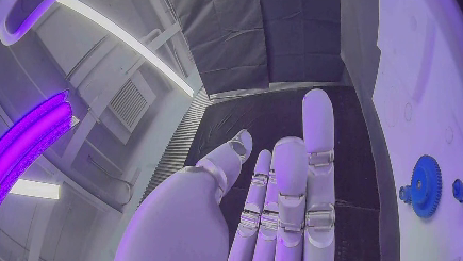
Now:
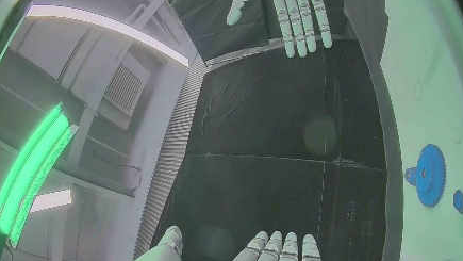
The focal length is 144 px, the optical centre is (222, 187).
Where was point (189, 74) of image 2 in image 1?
[193, 104]
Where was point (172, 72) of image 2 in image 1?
[177, 100]
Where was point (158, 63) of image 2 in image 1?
[164, 88]
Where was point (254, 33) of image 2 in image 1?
[257, 75]
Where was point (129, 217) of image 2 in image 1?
[114, 232]
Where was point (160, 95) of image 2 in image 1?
[162, 119]
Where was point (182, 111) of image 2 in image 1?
[181, 137]
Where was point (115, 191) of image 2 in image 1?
[104, 202]
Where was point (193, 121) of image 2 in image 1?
[190, 149]
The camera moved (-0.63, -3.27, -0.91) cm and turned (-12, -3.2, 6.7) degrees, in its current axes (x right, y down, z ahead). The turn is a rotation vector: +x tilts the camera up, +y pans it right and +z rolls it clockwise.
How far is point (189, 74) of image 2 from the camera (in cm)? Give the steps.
In image 1: (193, 104)
Lens distortion: too large to triangulate
Depth ≈ 136.2 cm
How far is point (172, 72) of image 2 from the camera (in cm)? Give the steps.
In image 1: (177, 100)
Lens distortion: too large to triangulate
Depth ≈ 159.8 cm
